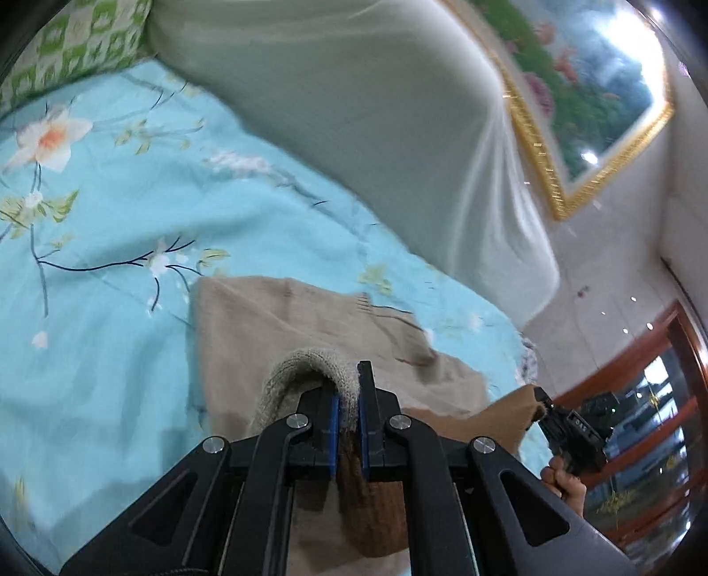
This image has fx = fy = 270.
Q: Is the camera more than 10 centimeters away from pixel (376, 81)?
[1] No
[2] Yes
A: [2] Yes
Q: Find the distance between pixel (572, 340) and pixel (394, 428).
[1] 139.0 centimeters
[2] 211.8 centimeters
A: [2] 211.8 centimeters
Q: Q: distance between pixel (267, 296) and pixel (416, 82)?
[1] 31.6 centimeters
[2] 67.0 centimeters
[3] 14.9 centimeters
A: [1] 31.6 centimeters
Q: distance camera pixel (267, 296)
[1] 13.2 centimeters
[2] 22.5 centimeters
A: [2] 22.5 centimeters
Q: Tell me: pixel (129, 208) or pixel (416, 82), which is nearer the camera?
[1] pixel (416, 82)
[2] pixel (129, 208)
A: [2] pixel (129, 208)
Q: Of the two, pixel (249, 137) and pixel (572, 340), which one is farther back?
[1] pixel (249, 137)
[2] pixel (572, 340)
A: [2] pixel (572, 340)
